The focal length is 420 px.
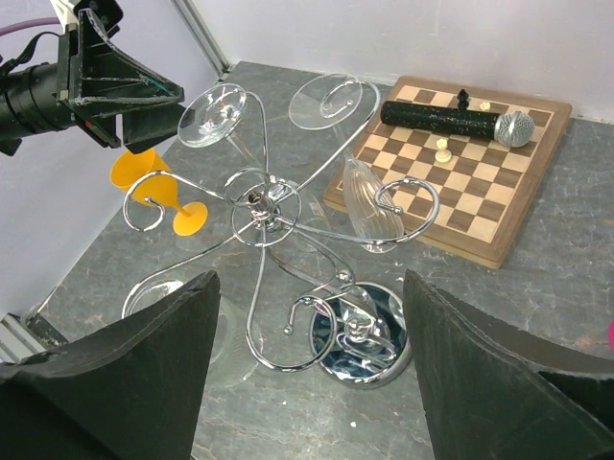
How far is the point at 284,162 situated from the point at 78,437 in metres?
0.738

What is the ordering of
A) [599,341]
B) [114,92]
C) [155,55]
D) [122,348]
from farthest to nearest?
1. [155,55]
2. [599,341]
3. [114,92]
4. [122,348]

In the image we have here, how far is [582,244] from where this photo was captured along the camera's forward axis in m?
0.529

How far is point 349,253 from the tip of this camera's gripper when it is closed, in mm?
494

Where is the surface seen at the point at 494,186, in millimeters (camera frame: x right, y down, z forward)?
(268, -62, 585)

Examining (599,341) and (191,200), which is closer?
(599,341)

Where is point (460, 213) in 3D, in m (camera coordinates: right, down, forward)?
(0.218, -0.024, 0.582)

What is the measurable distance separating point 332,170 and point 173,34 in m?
0.514

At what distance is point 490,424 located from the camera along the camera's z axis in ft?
0.245

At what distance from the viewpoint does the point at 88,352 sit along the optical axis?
7.8 centimetres

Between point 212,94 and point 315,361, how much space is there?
360mm

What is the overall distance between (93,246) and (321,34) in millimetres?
618

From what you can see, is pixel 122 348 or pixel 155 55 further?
pixel 155 55

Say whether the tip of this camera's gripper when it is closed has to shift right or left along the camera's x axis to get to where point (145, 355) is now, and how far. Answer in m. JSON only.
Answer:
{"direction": "left", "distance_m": 0.034}

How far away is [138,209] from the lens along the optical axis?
85.4 centimetres

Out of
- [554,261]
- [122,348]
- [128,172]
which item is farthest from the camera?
[128,172]

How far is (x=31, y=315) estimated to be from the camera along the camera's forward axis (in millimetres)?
813

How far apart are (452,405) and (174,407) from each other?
6.7 cm

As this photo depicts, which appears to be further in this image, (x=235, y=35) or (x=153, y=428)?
(x=235, y=35)

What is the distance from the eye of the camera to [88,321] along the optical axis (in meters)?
0.746

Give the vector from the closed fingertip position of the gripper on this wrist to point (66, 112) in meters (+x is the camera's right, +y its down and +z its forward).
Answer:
(-0.208, -0.119, 0.208)

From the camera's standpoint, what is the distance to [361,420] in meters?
0.513

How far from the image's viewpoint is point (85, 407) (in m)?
0.063

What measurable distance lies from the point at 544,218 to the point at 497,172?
0.092m

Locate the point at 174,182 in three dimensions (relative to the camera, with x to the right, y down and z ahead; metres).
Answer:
(-0.224, -0.080, 0.704)

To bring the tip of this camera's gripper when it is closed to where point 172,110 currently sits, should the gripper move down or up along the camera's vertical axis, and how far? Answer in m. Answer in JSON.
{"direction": "up", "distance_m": 0.128}

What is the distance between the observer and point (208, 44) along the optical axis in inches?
38.86
